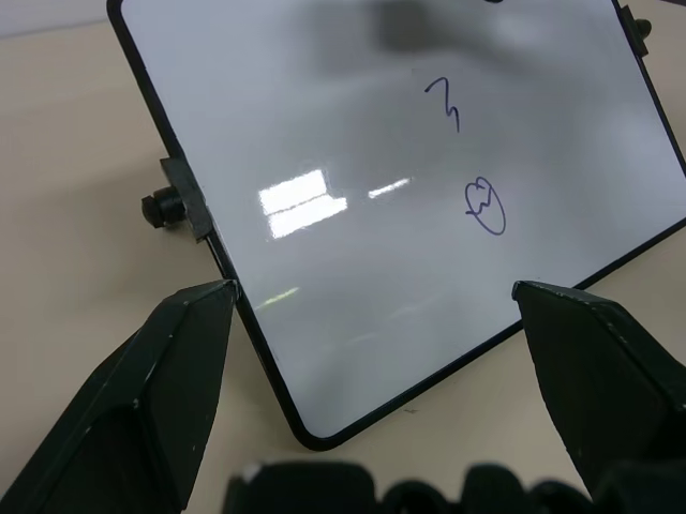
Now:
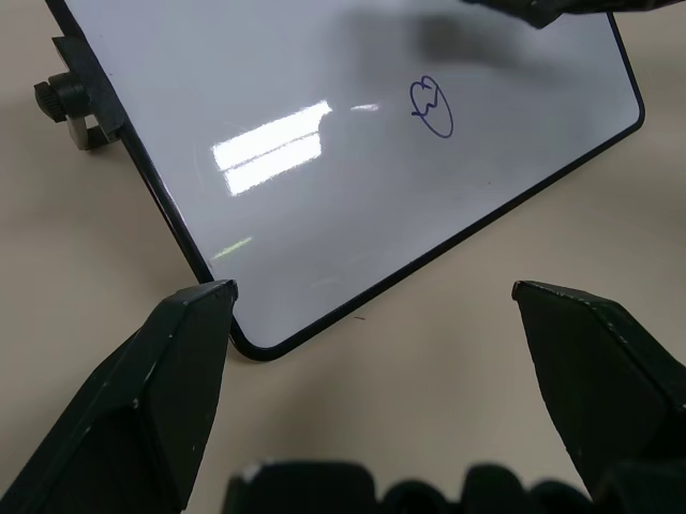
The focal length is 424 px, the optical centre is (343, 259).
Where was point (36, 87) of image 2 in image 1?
[143, 200]
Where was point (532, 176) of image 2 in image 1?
[583, 270]
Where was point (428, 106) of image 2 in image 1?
[481, 205]
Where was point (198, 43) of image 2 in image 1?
[277, 156]
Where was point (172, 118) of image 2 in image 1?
[251, 222]
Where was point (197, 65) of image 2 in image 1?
[275, 176]
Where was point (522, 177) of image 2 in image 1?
[573, 271]
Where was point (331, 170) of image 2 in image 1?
[390, 268]
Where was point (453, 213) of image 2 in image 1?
[505, 308]
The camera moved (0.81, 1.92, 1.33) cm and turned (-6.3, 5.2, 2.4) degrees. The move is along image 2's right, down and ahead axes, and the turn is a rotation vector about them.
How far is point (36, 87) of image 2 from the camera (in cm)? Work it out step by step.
Match in image 1: (143, 200)
Lens distortion: small
Corrected for the turn = (143, 200) rotated by (6.3, -5.2, -2.4) degrees = (85, 157)
Shift in y = 157 - 87 = 70 px
Pixels from centre = 157 - 259 = -102 px
Depth = (focal length × move down - pixels from centre × move ahead) / shift = (424 × 1.92 - (-102) × 1.33) / 70 = (814.08 - (-135.66)) / 70 = 949.74 / 70 = 13.6 cm
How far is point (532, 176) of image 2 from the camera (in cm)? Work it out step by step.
Match in image 1: (583, 270)
Lens distortion: small
Corrected for the turn = (583, 270) rotated by (6.3, -5.2, -2.4) degrees = (535, 215)
Shift in y = 215 - 176 = 39 px
Pixels from centre = 215 - 259 = -44 px
Depth = (focal length × move down - pixels from centre × move ahead) / shift = (424 × 1.92 - (-44) × 1.33) / 39 = (814.08 - (-58.52)) / 39 = 872.6 / 39 = 22.4 cm
